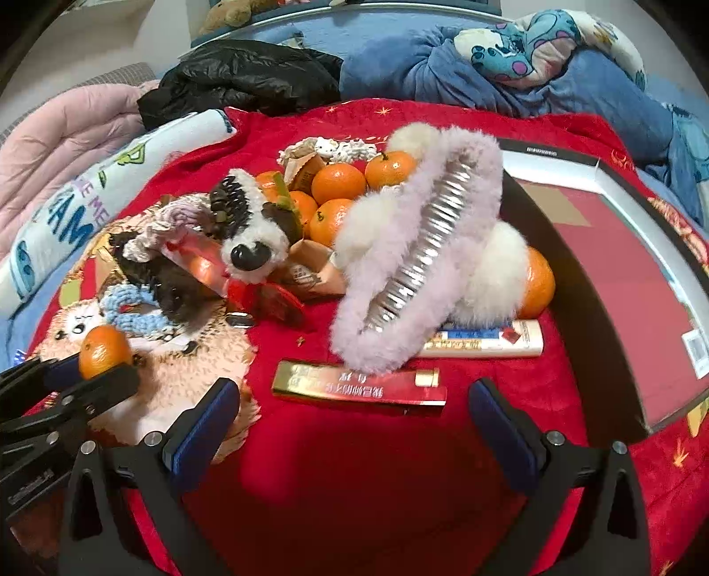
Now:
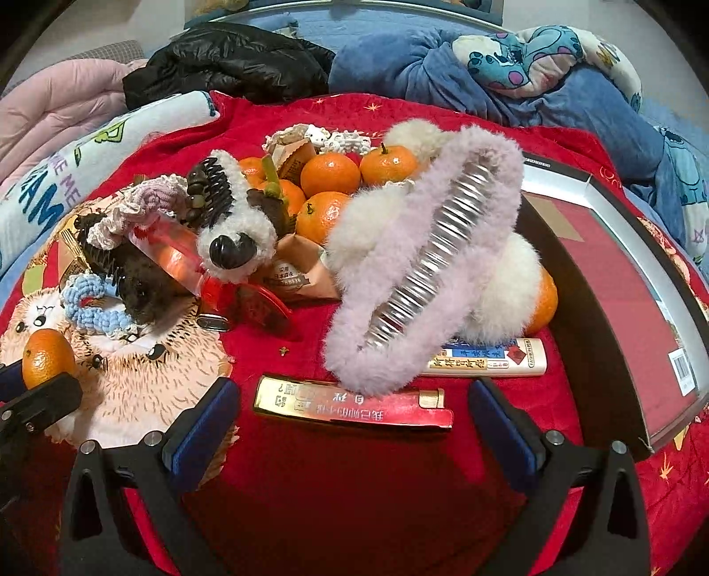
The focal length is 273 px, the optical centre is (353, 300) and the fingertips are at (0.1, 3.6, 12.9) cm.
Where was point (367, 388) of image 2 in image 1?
[367, 366]
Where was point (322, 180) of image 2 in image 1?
[330, 189]
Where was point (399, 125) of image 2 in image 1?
[400, 130]
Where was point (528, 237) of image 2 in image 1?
[517, 225]
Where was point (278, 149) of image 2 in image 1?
[291, 163]
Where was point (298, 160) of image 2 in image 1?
[308, 172]
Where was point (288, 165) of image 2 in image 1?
[299, 177]
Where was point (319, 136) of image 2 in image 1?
[328, 147]
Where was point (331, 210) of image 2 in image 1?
[338, 216]
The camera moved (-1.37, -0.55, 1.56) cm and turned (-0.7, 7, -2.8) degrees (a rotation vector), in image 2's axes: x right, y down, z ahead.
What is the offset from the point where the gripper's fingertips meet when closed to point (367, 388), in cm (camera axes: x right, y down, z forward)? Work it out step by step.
In image 1: (367, 366)
Lens distortion: small
Corrected for the turn = (367, 366) rotated by (0.7, -7, 2.8) degrees = (330, 362)
Shift in x = 330 - 367 = -37 px
Pixels from centre = 330 - 353 = -23 px
Depth = (focal length · move right - pixels from centre · move ahead) / shift = (273 · (-1.37) - (-23) · 1.56) / (-37) = (-374.01 - (-35.88)) / (-37) = -338.13 / (-37) = 9.1 cm
Right of the camera = (x - centre x) · depth / focal length = (367 - 353) · 9.1 / 273 = 0.5 cm
Down from the camera = (y - centre y) · depth / focal length = (388 - 300) · 9.1 / 273 = 2.9 cm
From the fingertips = (right, down, depth) - fingertips = (0.5, 2.9, 9.1) - (0.1, 3.6, 12.9) = (0.4, -0.7, -3.8) cm
If I closed now, would that point be between the fingertips? maybe
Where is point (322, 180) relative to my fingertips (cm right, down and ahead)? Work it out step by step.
In image 1: (330, 189)
Lens distortion: too large to triangulate
Estimated depth ≈ 15.7 cm
Right of the camera ≈ -1.9 cm
Down from the camera ≈ -7.5 cm
From the fingertips = (right, down, depth) - fingertips = (-1.9, -7.5, 15.7) - (0.1, 3.6, 12.9) = (-2.0, -11.1, 2.8) cm
If I closed now, would that point be between the fingertips? no
